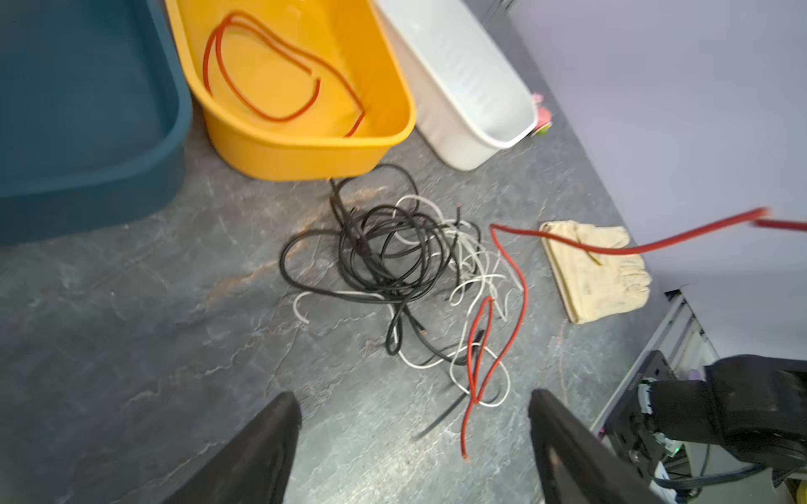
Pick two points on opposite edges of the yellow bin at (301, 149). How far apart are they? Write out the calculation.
Physical size ≈ 16.2 cm
Edges: (191, 90), (408, 90)
Size in the image = 408 - 191 = 217 px
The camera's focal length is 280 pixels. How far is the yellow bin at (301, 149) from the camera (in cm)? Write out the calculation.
Distance = focal length × physical size / size in the image = 280 × 16.2 / 217 = 20.9 cm
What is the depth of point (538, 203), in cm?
42.3
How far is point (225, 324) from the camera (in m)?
0.18
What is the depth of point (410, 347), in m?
0.24
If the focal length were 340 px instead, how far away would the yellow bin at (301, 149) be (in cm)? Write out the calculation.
Distance = focal length × physical size / size in the image = 340 × 16.2 / 217 = 25.4 cm
